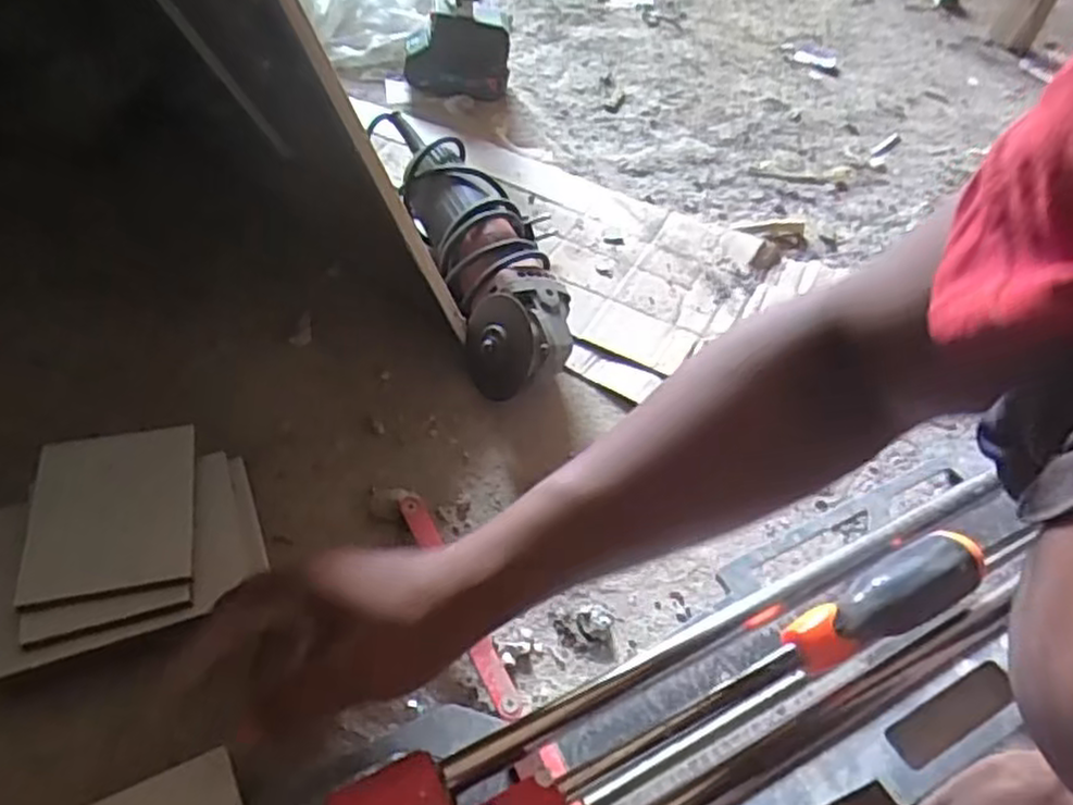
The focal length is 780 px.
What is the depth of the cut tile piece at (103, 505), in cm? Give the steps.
Edges: (101, 436), (101, 594)
Physical size ~ 8.7 cm
Size in pixels = 594 - 436 = 158 px
Distance = focal length * physical size / size in pixels = 780 * 8.7 / 158 = 42.9 cm
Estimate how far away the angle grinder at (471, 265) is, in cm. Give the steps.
Edges: (389, 111), (511, 399)
Physical size ~ 26.0 cm
Size in pixels = sqrt((511 - 389)**2 + (399 - 111)**2) = 313 px
Distance = focal length * physical size / size in pixels = 780 * 26.0 / 313 = 64.8 cm
